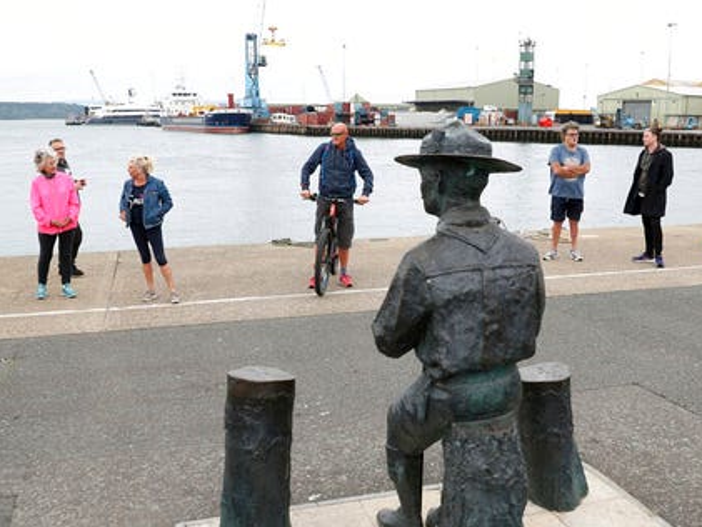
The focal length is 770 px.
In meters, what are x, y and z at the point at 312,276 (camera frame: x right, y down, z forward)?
(-0.45, 0.15, 9.25)

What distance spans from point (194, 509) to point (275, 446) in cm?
77

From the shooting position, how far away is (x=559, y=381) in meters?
3.80

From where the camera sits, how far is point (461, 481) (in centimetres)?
274

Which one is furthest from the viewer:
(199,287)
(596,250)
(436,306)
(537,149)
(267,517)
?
(537,149)

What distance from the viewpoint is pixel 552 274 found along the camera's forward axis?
9271 millimetres

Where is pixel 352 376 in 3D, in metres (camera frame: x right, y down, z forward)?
(0.02, 0.84, 5.76)

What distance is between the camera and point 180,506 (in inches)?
154

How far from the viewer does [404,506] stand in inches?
123

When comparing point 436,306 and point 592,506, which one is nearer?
point 436,306

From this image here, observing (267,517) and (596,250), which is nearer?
(267,517)

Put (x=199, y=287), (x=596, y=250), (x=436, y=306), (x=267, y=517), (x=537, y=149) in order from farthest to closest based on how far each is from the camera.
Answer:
1. (x=537, y=149)
2. (x=596, y=250)
3. (x=199, y=287)
4. (x=267, y=517)
5. (x=436, y=306)

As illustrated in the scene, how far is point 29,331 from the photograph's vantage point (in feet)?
23.2

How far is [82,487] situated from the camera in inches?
162

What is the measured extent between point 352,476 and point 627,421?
1.90m

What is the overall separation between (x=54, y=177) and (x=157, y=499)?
16.8 ft

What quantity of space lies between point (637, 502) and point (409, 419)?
4.98 feet

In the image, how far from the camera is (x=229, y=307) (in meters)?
7.82

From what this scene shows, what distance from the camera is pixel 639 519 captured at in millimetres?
3483

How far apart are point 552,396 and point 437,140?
167cm

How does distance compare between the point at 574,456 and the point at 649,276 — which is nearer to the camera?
the point at 574,456

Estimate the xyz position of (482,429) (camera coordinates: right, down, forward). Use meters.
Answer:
(0.47, 0.60, 2.74)

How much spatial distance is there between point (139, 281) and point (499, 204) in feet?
65.3
